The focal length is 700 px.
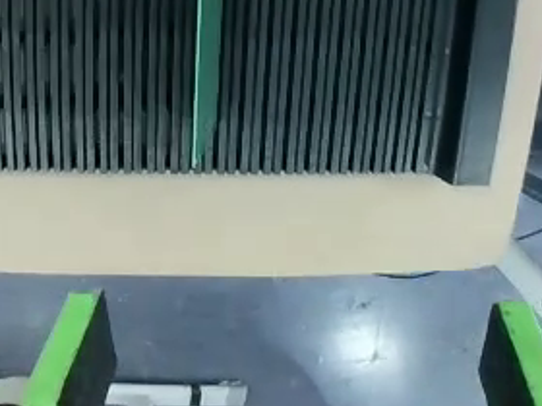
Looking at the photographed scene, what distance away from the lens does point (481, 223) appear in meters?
0.55

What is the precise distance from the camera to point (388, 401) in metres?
1.82

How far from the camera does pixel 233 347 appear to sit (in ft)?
5.44

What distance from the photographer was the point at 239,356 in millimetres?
1673

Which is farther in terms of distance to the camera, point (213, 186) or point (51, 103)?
point (213, 186)

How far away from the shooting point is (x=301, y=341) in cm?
168.6

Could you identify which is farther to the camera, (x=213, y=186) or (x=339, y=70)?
(x=213, y=186)

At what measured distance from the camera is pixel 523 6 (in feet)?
1.55

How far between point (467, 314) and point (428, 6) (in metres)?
1.43

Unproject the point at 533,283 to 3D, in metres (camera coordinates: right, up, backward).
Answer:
(0.331, -0.108, -0.836)

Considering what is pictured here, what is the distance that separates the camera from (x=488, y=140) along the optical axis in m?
0.46

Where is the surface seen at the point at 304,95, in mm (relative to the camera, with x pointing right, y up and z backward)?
(22, 71, -456)

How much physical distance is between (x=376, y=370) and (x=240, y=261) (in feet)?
4.39

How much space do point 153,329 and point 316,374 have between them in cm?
43.4

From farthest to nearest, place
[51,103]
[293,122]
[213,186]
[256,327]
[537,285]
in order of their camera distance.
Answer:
[256,327] → [537,285] → [213,186] → [293,122] → [51,103]

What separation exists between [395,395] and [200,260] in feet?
4.73

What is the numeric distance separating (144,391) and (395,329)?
25.22 inches

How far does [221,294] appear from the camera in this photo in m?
1.59

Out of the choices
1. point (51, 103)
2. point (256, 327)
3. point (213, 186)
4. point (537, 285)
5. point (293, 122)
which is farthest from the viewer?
point (256, 327)

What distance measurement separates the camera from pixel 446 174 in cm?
48.0

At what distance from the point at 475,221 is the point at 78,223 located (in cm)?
30.8

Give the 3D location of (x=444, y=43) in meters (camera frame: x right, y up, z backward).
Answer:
(0.118, 0.107, -0.452)

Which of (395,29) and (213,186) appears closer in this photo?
(395,29)
